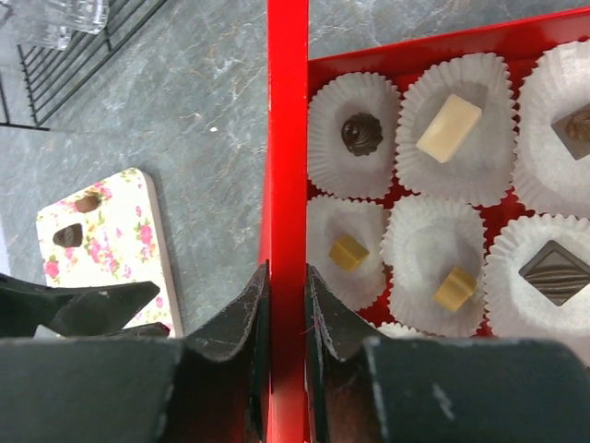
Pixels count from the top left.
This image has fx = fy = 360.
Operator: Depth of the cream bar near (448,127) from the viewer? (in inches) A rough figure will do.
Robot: That's 8in.
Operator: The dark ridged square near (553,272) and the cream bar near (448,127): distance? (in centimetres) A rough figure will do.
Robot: Around 10cm, point to point.
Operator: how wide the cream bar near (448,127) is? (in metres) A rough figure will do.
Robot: I'd estimate 0.02m.
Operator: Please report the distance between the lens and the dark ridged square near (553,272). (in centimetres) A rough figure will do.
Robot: Roughly 19cm from the viewpoint.
